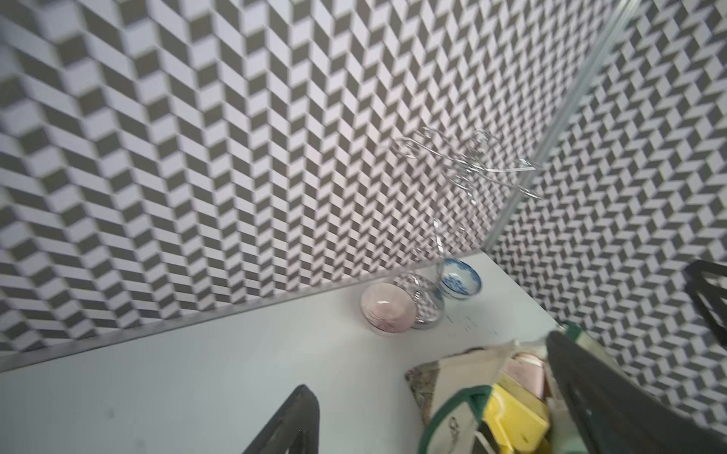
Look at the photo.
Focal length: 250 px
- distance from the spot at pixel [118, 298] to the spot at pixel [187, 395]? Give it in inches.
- They're about 7.3 inches apart.
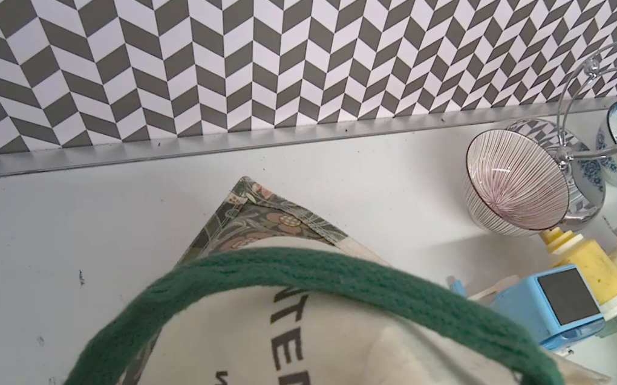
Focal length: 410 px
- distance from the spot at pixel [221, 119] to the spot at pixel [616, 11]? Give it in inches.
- They're about 19.3 inches apart.
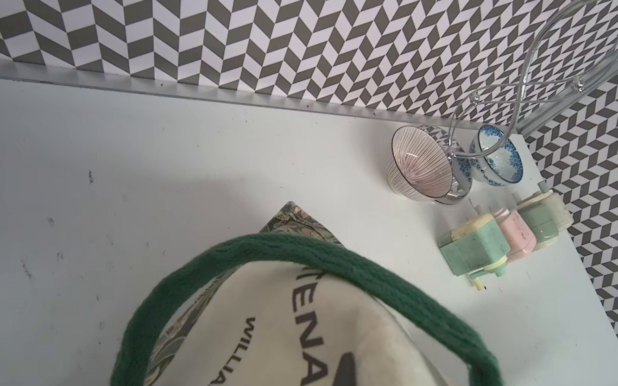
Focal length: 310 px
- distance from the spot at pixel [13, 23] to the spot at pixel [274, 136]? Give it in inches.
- They're about 11.5 inches apart.
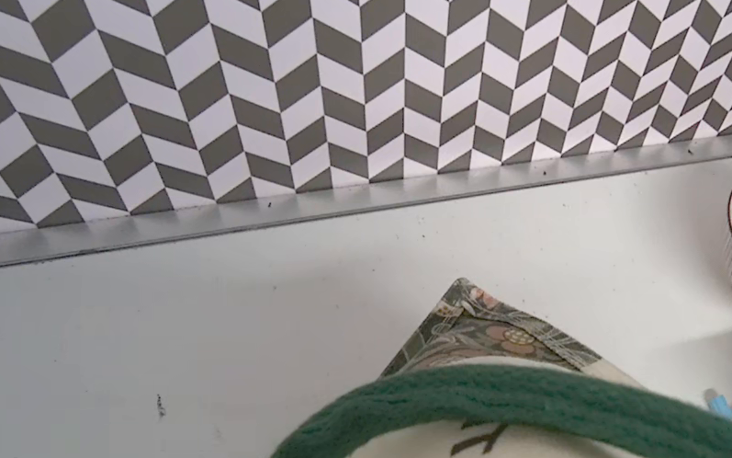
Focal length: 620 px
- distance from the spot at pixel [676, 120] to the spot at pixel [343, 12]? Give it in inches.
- They're about 11.4 inches apart.
